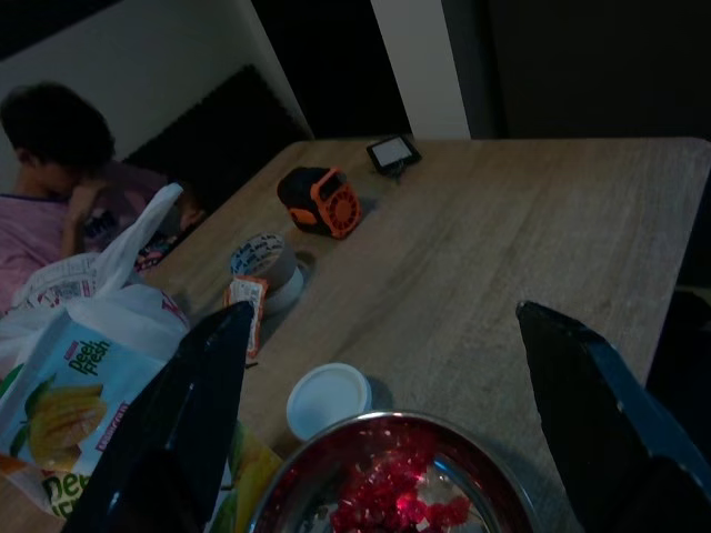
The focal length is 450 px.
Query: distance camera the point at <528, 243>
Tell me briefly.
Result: 48.1 cm from the camera.
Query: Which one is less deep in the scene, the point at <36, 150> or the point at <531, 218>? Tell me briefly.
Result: The point at <531, 218>, I think.
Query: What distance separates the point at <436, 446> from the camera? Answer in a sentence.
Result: It's about 30.7 cm away.
